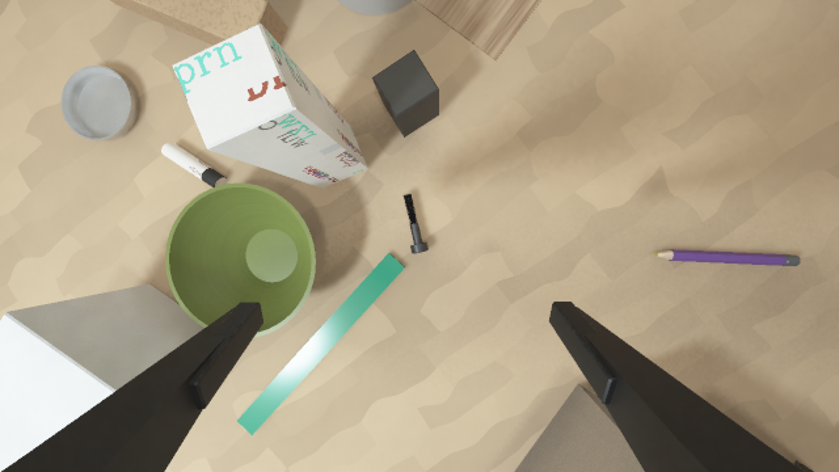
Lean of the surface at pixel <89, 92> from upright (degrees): 89
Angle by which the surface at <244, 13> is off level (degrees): 0
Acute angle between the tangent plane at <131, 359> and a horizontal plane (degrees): 90
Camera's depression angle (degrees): 86
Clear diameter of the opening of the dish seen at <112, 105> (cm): 4.8
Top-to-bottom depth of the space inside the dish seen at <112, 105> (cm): 0.7
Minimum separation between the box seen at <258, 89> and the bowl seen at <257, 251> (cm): 1.3
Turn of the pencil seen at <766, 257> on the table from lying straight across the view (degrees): 2
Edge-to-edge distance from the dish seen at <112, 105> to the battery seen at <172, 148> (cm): 3.0
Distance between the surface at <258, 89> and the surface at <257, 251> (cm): 14.0
